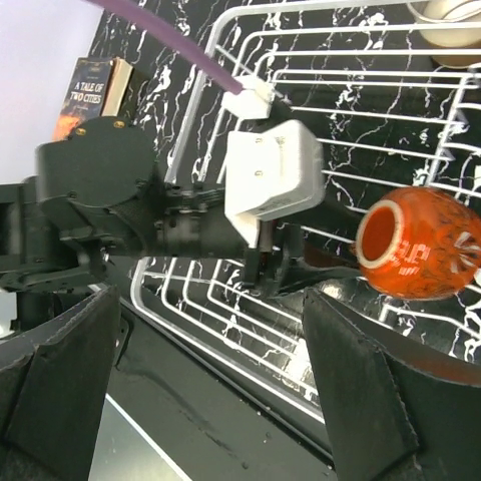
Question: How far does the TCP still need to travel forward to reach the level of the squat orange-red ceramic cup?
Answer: around 3.5 inches

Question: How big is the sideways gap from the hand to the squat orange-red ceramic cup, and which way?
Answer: right 5.6 inches

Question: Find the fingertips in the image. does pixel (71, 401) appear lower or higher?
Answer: lower

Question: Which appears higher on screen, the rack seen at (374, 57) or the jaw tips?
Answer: the rack seen at (374, 57)

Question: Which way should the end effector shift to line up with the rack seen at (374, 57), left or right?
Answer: right

